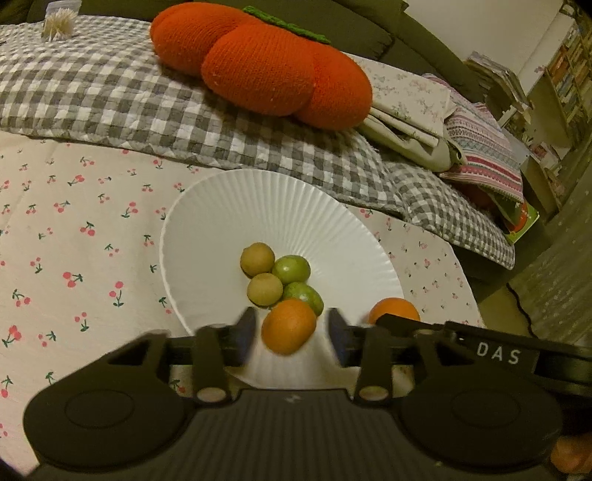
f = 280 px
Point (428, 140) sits 19.7 inches from the camera.
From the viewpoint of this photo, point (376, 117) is 20.2 inches away.
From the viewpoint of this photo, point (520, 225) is 25.3 inches away.
